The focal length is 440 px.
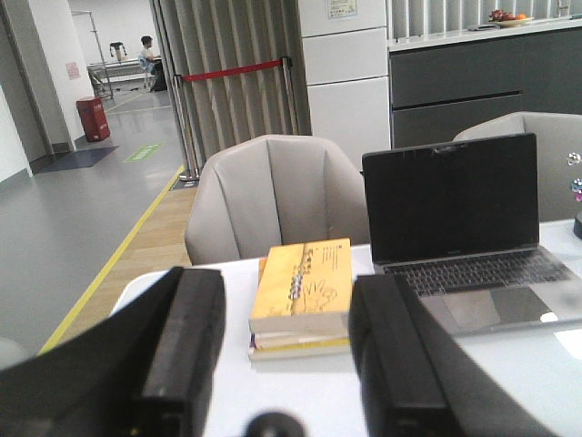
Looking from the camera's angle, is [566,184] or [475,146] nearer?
[475,146]

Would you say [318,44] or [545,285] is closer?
[545,285]

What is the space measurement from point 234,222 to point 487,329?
0.675 m

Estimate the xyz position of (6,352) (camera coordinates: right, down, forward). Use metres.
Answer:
(-0.457, 0.248, 0.720)

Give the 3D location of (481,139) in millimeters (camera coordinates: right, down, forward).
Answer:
(326, -100, 771)

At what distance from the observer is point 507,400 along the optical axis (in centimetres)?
7.0

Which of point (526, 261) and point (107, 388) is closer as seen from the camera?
point (107, 388)

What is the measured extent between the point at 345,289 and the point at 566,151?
727 millimetres

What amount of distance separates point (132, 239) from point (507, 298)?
2.637 m

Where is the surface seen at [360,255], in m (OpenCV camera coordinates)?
(0.134, 0.111, 0.869)

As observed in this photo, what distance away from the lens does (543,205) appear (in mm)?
1069

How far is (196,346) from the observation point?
88 mm

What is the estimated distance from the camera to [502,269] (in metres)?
0.750

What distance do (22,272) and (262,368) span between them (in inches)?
103.31

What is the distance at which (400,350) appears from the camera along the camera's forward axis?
83 millimetres

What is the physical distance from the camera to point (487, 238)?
31.75 inches

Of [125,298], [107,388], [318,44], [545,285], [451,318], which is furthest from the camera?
[318,44]

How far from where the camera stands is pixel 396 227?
2.629 feet

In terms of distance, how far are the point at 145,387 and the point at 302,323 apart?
56.1cm

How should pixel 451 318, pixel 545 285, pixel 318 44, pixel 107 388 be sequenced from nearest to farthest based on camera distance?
1. pixel 107 388
2. pixel 451 318
3. pixel 545 285
4. pixel 318 44

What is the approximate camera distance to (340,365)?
607 mm

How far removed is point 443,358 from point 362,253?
0.805 metres

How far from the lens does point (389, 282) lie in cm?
10.8
